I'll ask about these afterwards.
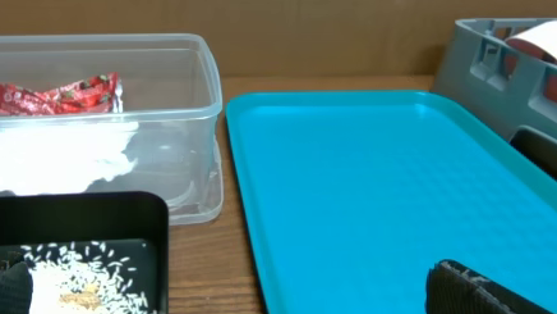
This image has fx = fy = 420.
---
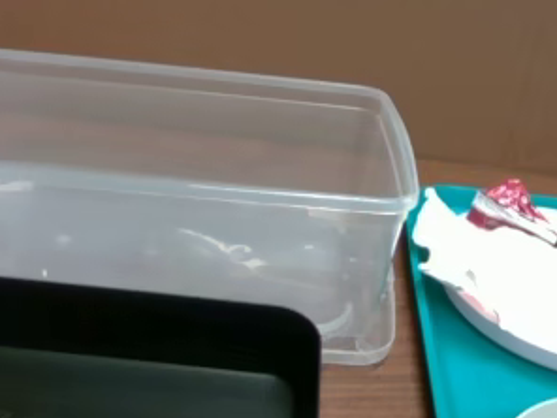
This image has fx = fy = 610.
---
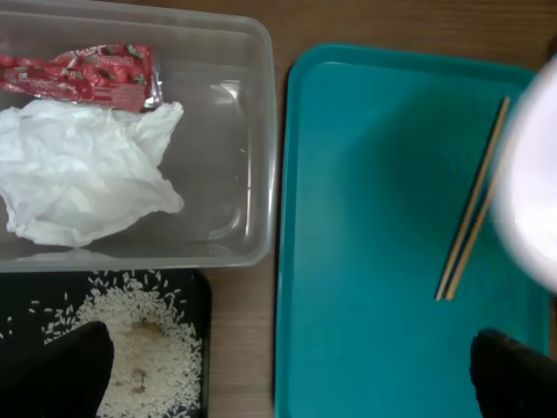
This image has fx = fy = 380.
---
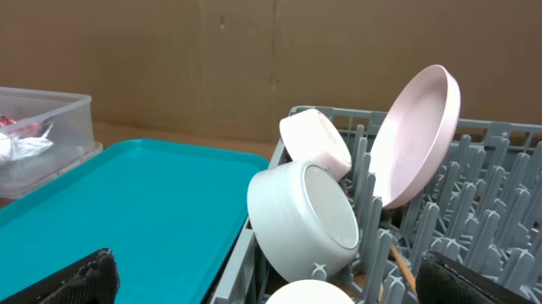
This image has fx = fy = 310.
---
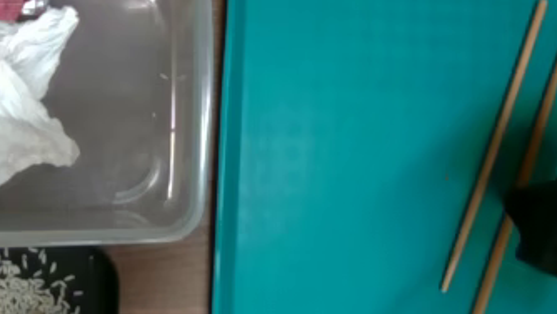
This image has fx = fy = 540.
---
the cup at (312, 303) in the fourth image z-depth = 17.5 cm
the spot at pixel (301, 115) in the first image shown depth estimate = 53.0 cm
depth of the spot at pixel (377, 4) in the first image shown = 60.8 cm
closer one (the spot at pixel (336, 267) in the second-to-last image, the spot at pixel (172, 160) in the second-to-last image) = the spot at pixel (336, 267) in the second-to-last image
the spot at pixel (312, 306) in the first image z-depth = 29.5 cm
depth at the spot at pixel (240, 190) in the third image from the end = 38.1 cm
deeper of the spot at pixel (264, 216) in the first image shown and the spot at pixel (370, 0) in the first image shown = the spot at pixel (370, 0) in the first image shown
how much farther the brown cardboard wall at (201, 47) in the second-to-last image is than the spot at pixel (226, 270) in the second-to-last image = 41.2 cm
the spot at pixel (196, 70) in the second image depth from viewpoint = 46.1 cm
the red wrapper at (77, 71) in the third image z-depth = 32.2 cm
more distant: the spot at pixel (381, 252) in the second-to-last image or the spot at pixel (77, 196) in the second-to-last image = the spot at pixel (77, 196) in the second-to-last image
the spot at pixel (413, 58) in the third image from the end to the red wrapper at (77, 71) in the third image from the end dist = 32.5 cm
